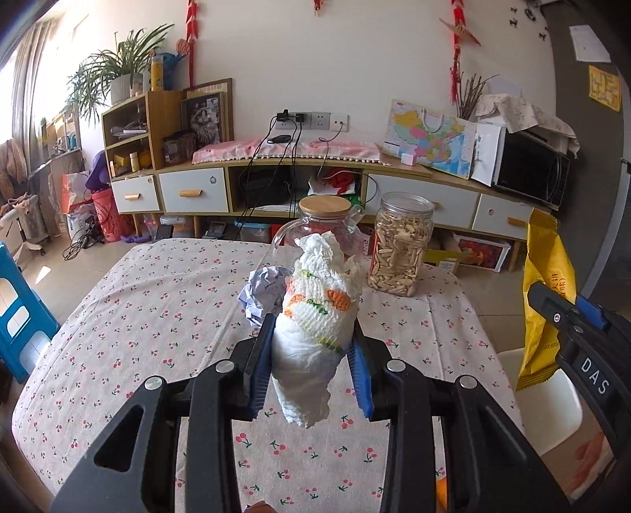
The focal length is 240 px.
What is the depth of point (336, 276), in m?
0.103
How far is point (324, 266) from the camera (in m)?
0.106
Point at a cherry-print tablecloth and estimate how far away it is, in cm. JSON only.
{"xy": [138, 316], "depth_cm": 32.4}
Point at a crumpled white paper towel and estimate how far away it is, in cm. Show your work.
Pixel: (316, 316)
Edges: (276, 319), (352, 338)
Size in the image = √((352 − 276)² + (338 − 319)²) = 78 px
Actual size ≈ 3.3 cm
Distance = focal length × actual size ÷ size in the image = 240 × 3.3 ÷ 78 = 10.2 cm
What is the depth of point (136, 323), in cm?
31.1
